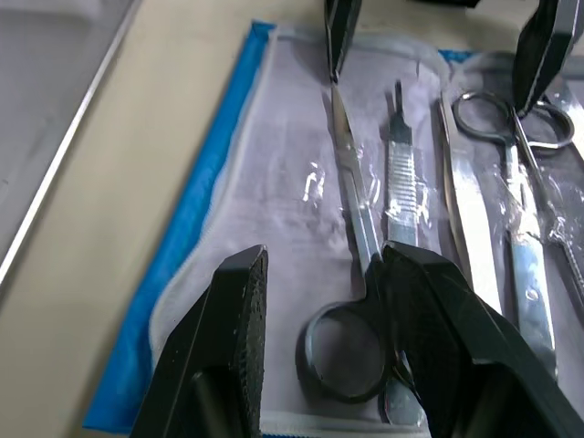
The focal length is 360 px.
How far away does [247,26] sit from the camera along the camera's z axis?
0.177 m

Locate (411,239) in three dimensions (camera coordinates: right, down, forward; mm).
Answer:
(39, 7, 117)

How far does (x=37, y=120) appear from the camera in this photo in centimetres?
14.6

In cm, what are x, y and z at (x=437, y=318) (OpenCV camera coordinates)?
(2.6, 1.8, 6.5)

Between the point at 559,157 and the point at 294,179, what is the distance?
0.339 feet

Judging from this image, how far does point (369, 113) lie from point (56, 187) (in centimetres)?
12.4

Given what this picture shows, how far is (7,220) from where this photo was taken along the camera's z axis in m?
0.122

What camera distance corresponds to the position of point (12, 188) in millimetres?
129

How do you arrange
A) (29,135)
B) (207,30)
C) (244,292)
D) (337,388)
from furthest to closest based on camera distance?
(207,30), (29,135), (337,388), (244,292)

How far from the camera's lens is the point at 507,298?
0.109 metres

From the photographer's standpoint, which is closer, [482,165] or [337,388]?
[337,388]

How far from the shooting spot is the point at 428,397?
0.070m

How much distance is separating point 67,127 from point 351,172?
0.114 metres

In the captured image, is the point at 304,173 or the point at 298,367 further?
the point at 304,173

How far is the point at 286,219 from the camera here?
4.82 inches

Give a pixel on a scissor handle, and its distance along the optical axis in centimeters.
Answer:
(351, 351), 9.8 centimeters

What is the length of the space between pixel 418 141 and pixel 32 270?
0.144 meters

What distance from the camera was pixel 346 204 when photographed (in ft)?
0.406
